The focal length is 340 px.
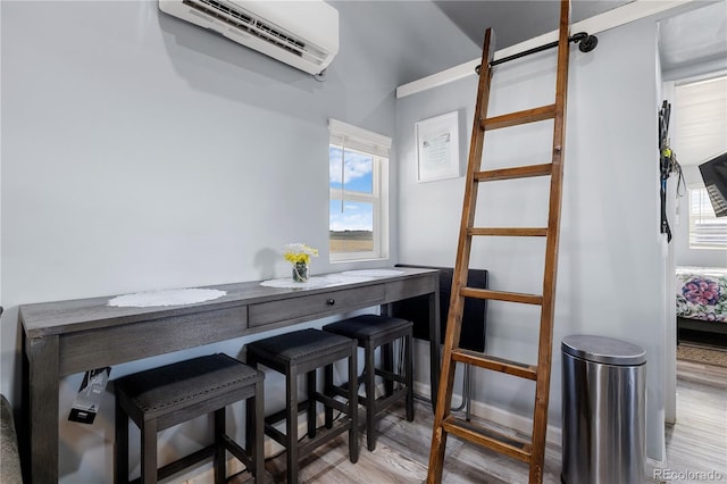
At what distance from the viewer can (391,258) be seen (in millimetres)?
2672

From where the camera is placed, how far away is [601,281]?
1.81 metres

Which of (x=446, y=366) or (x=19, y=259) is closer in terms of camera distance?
(x=19, y=259)

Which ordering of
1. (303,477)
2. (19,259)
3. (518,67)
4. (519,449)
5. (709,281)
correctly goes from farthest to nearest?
(709,281)
(518,67)
(303,477)
(519,449)
(19,259)

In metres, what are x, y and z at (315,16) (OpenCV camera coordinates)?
(-0.25, -1.16, 1.75)

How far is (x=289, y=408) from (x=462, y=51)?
11.0 feet

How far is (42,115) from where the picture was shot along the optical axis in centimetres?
121

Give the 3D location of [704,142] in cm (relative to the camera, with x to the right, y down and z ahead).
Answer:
(458, -133, 457)

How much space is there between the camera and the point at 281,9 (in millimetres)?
1594

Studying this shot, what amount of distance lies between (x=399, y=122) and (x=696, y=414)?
9.53 ft

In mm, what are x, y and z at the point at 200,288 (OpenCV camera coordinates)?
(-751, 212, 1567)

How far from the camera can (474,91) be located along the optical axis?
2.29 m

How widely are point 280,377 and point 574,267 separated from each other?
176 cm

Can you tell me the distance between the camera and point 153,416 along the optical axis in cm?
109

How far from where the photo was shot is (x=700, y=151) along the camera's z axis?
4914 mm

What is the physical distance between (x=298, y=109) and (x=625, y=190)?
1820 mm

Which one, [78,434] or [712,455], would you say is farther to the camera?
[712,455]

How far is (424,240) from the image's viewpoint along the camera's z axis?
8.45 ft

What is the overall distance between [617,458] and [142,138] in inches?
96.3

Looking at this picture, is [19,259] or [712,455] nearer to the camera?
[19,259]

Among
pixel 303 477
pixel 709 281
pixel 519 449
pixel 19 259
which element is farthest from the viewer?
pixel 709 281

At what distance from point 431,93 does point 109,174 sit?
2082 millimetres

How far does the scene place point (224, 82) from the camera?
168 cm
